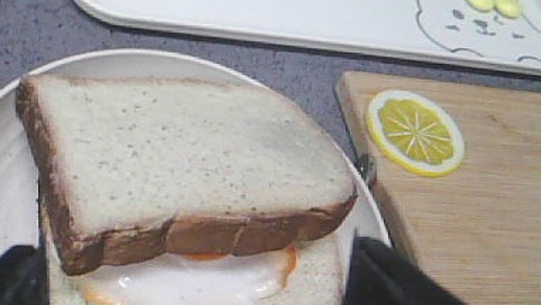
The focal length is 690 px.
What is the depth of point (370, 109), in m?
0.389
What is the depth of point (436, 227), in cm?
35.1
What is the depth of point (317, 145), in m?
0.327
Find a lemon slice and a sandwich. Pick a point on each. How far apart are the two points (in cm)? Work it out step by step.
Lemon slice: pixel (414, 132), depth ≈ 38.7 cm
Sandwich: pixel (197, 197), depth ≈ 27.3 cm
Gap in the image plane ≈ 12.3 cm
Depth gap = 38.7 - 27.3 = 11.4 cm
Total distance = √(gap in the image plane² + depth gap²) = √(12.3² + 11.4²) = 16.8 cm
